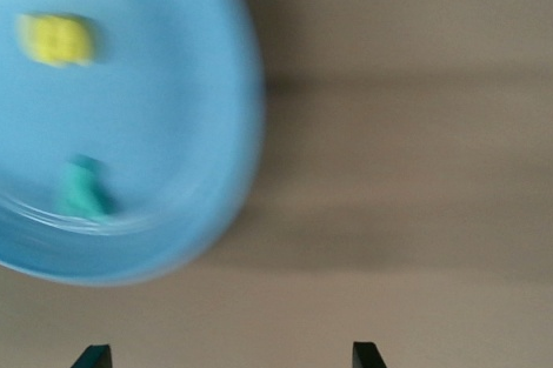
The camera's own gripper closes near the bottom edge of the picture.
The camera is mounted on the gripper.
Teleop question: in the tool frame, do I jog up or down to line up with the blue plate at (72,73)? Up
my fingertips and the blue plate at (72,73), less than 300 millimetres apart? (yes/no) Yes
